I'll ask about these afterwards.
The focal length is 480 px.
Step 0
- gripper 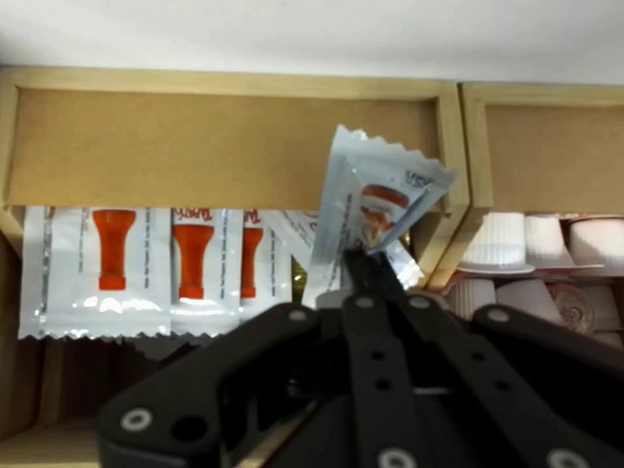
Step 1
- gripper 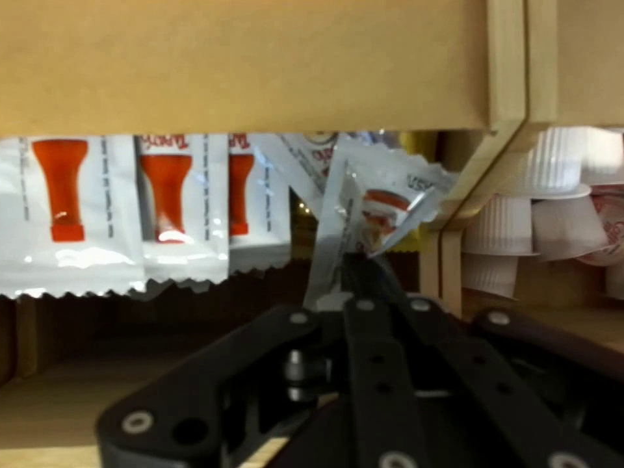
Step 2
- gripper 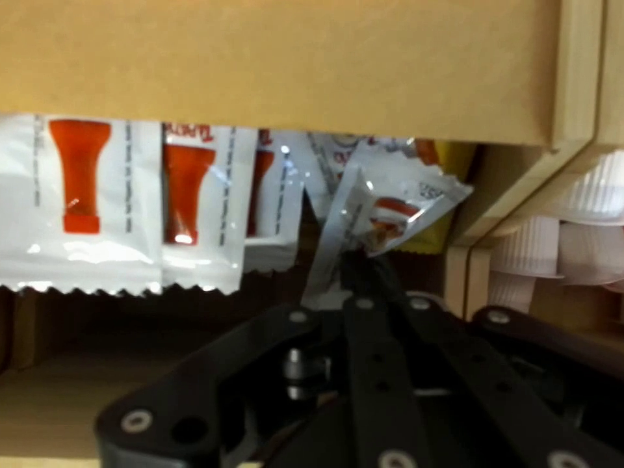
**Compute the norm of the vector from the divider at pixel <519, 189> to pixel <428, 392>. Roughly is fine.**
~70 mm

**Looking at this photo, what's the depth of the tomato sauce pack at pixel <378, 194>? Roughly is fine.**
~145 mm

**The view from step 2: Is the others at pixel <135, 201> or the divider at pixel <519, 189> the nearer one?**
the others

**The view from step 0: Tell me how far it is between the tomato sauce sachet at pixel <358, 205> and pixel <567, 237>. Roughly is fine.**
~153 mm

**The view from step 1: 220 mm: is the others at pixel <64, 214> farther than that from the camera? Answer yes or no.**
no

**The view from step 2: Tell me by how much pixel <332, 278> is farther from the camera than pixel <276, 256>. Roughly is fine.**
~26 mm

